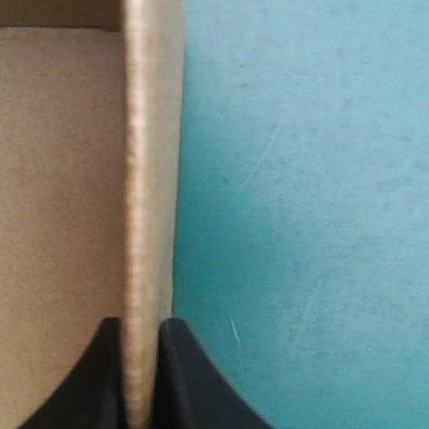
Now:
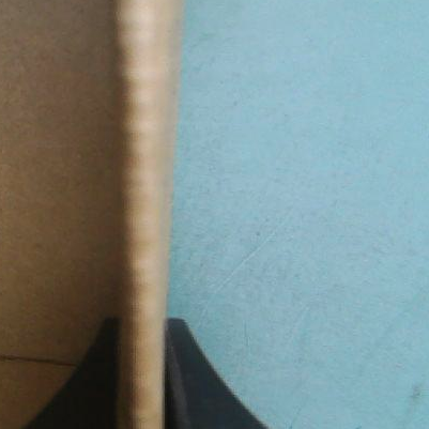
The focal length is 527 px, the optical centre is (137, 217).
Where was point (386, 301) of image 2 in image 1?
out of view
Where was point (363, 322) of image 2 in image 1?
[411, 287]
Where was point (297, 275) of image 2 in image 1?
[296, 232]
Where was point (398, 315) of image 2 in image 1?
out of view
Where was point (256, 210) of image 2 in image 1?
[214, 139]
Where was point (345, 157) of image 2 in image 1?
[359, 10]
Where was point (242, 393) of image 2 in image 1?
hidden
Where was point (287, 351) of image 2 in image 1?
[292, 347]
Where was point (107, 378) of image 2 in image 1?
on the gripper
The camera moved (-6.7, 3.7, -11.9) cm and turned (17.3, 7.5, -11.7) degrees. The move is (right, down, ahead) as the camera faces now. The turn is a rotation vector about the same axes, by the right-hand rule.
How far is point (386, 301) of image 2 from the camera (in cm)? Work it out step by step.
Same point in image 1: out of view, so can't triangulate
Depth by eye ≈ 29.6 cm
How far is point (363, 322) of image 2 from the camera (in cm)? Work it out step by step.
Same point in image 1: (411, 287)
Lens distortion: small
Without the rotation = (411, 287) rotated by (-17.3, -7.5, 11.7) degrees = (315, 503)
Parallax in y = 503 − 322 = 181 px
Pixels from centre = 503 − 217 = 286 px
Depth = (focal length × move down − pixels from centre × move ahead) ÷ parallax = (527 × 3.7 − 286 × (-11.9)) ÷ 181 = (1949.9 − (-3403.4)) ÷ 181 = 5353.3 ÷ 181 = 29.6 cm
